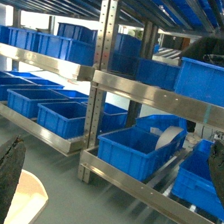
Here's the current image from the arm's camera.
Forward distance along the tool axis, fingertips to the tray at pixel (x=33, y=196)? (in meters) about 0.110 meters
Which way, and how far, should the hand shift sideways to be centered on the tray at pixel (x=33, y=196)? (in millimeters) 94 millimeters to the left
